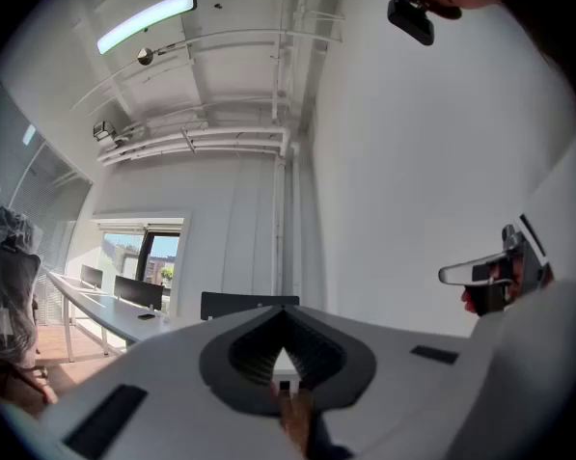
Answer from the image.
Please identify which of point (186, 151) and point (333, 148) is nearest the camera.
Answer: Point (333, 148).
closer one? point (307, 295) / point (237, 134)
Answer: Point (307, 295).
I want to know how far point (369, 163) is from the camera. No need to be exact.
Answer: Roughly 75 centimetres.
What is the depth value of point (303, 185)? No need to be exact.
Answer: Roughly 183 centimetres.
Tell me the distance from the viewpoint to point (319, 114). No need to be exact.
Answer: Roughly 160 centimetres.
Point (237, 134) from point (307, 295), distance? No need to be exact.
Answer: Roughly 217 centimetres.
